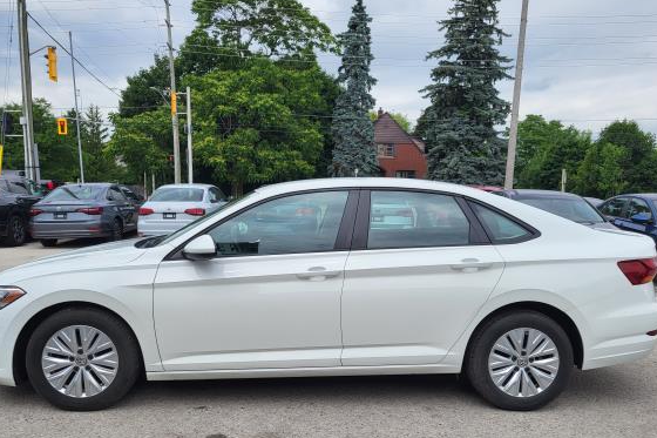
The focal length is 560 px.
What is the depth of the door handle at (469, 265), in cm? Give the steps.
Edges: (450, 265), (493, 263)
Actual size ≈ 25.5 cm
Size in the image = sqrt((493 - 450)^2 + (265 - 263)^2) = 43 px
Depth = focal length * actual size / size in the image = 560 * 25.5 / 43 = 332.1 cm
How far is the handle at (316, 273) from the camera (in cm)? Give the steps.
Edges: (297, 274), (341, 272)
Actual size ≈ 26.6 cm
Size in the image = sqrt((341 - 297)^2 + (274 - 272)^2) = 44 px
Depth = focal length * actual size / size in the image = 560 * 26.6 / 44 = 338.5 cm
